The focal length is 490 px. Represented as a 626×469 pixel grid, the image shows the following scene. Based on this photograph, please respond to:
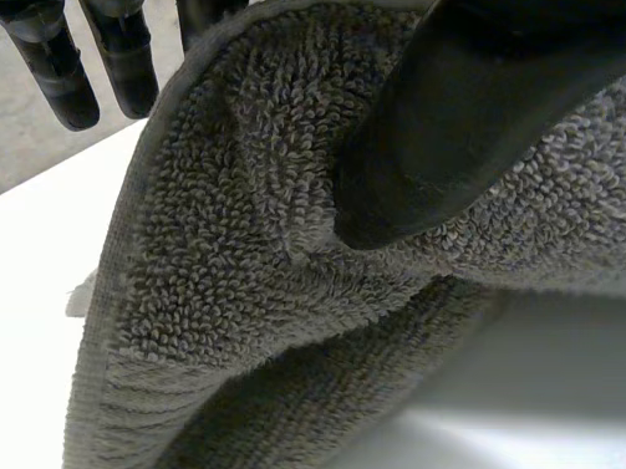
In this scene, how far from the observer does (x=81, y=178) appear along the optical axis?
603mm

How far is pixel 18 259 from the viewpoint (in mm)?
460

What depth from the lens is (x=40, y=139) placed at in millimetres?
646

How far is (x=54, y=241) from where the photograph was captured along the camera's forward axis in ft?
1.576

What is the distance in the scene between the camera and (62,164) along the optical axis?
0.655m

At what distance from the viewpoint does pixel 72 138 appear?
0.677 metres

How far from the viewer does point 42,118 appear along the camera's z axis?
646 mm

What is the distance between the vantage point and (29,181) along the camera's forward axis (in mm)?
628

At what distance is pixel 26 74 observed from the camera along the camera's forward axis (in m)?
0.625
